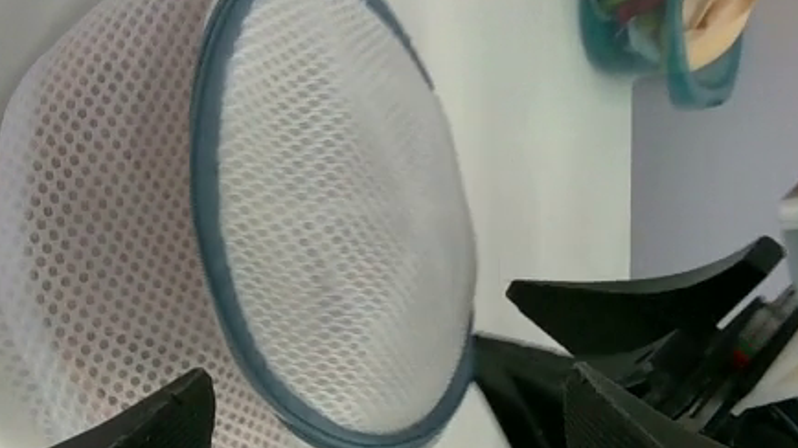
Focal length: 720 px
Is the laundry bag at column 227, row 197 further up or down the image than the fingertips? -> up
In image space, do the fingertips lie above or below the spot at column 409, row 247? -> below
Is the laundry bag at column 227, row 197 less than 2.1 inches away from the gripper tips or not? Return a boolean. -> false
